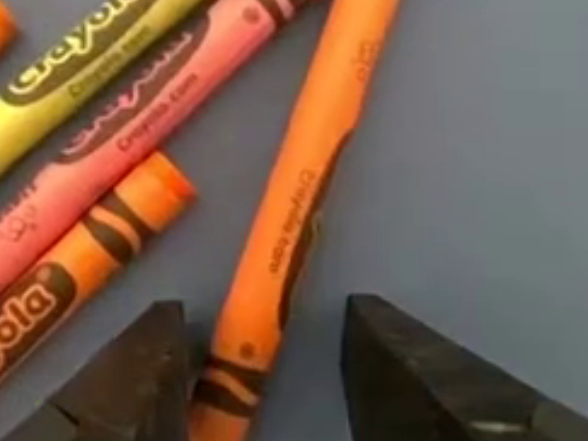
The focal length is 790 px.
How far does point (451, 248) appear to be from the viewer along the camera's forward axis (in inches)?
4.40

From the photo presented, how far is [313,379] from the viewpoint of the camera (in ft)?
0.361

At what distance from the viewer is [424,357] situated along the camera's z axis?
0.088 m

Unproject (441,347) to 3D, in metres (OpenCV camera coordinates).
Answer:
(0.016, 0.014, 0.091)

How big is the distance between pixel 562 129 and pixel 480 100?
0.038 feet

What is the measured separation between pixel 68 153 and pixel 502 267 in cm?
6.1

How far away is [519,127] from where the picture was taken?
0.371 feet

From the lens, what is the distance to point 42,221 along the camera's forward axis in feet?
0.340

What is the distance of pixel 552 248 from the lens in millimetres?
112

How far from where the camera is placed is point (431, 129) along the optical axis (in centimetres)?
11.3

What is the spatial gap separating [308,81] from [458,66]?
0.070 feet

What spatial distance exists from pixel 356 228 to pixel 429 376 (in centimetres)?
3.3

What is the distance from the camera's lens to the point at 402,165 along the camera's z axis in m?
0.112

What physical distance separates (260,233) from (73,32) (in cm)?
3.8

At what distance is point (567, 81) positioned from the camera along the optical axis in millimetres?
114

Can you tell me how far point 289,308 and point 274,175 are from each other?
0.018m

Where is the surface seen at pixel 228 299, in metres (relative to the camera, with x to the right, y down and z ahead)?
(-0.009, 0.010, 0.105)

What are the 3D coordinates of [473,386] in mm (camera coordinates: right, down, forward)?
(17, 16, 81)
